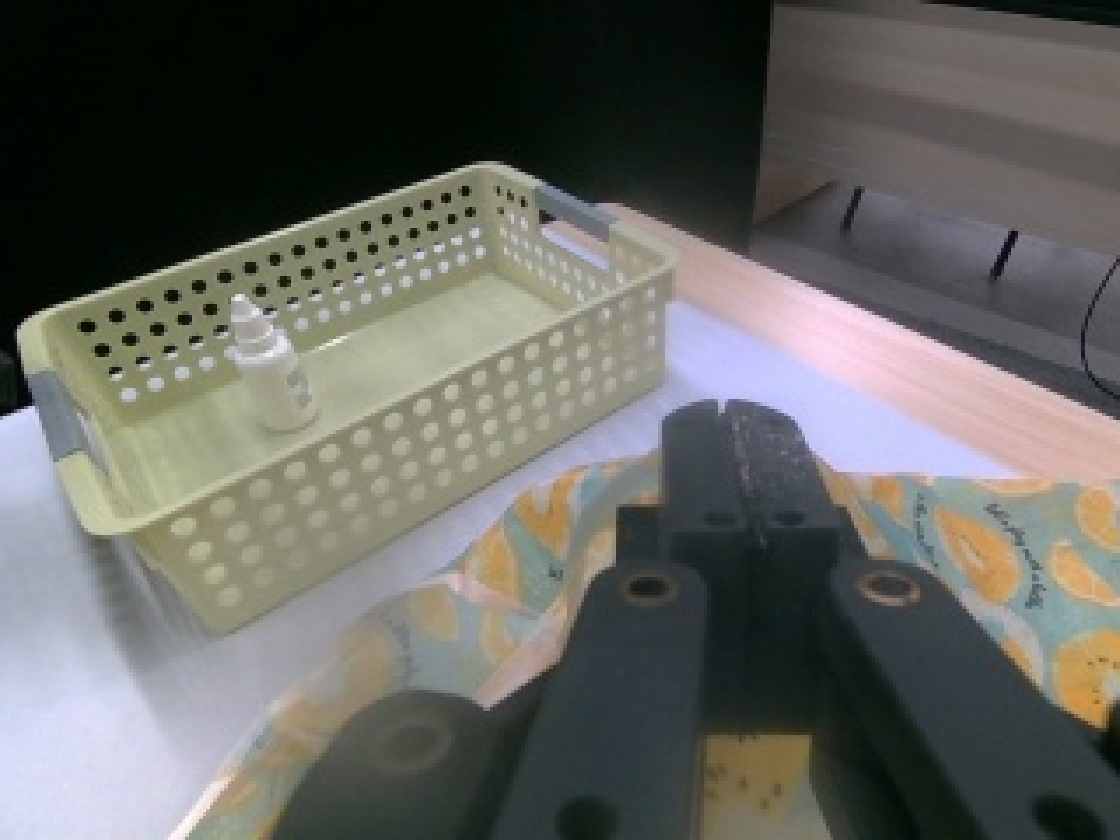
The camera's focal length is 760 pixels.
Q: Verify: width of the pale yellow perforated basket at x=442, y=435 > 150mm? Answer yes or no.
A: yes
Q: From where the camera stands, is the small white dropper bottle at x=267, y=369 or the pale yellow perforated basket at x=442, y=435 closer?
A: Closer: the pale yellow perforated basket
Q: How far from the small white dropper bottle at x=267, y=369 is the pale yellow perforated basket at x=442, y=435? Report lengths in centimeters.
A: My estimate is 12.8cm.
